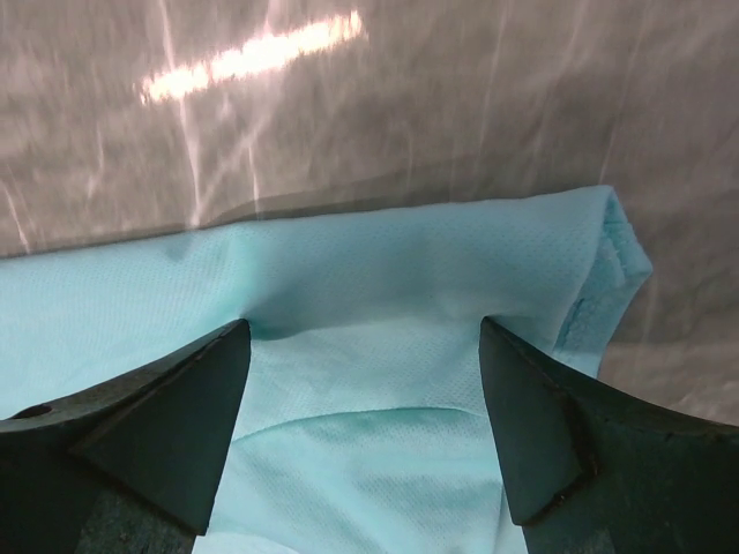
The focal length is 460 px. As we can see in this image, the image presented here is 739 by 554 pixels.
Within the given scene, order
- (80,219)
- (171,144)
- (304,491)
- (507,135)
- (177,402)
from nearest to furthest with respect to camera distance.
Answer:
1. (177,402)
2. (507,135)
3. (171,144)
4. (80,219)
5. (304,491)

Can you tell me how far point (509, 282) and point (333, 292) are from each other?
5.3 centimetres

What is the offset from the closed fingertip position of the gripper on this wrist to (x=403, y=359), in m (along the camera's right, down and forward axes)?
(0.013, 0.010, 0.002)

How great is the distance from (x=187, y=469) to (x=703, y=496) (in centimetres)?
9.6

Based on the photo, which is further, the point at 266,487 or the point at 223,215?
the point at 266,487

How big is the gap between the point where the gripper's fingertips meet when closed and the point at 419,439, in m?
0.046

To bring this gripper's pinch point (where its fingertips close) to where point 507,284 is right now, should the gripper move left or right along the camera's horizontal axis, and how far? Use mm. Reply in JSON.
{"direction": "right", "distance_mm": 42}

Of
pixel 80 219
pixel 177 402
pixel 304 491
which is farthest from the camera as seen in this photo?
pixel 304 491

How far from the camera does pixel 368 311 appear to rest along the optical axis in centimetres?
14.5

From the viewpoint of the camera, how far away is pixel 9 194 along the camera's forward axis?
161 mm

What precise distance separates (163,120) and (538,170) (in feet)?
0.360

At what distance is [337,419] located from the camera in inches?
6.57

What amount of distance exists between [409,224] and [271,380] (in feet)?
0.256

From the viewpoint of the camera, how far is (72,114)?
0.140 metres

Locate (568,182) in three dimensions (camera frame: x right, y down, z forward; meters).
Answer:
(0.051, -0.025, 0.121)

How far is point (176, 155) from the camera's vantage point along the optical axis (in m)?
0.140

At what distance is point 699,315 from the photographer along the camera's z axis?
0.435ft

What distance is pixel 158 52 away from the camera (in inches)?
4.91

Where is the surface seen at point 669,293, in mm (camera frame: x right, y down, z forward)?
(84, 5, 131)

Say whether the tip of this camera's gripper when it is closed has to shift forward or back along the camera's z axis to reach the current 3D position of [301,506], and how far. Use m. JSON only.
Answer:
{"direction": "forward", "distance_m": 0.041}

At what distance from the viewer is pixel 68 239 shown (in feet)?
0.544

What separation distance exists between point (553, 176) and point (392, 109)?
0.153 feet

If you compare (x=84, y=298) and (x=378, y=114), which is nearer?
(x=378, y=114)

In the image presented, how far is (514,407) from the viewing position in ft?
0.355

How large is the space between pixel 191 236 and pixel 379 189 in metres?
0.067

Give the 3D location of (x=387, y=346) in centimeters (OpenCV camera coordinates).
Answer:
(0.3, 2.4, 15.0)
